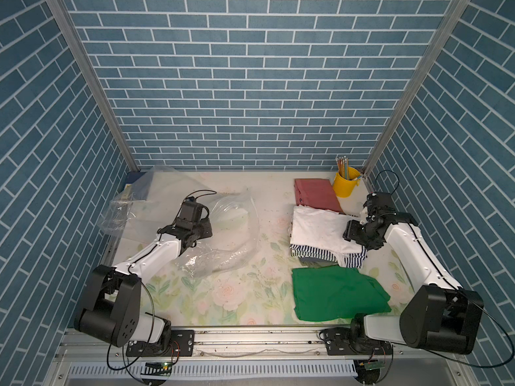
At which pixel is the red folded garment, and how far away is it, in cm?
(320, 193), 113.1 cm
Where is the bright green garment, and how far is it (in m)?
(323, 292), 0.849 m
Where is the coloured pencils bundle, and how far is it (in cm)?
(342, 162), 104.3 cm
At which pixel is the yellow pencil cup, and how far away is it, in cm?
(343, 188), 112.7 cm
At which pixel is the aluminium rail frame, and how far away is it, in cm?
(245, 356), 73.2 cm
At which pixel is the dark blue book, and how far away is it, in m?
(138, 184), 1.153 m
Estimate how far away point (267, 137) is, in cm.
110.9
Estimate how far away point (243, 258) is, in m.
0.924
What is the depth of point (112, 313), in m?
0.427
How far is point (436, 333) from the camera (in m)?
0.427
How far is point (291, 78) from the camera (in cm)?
90.3
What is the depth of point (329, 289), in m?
0.857
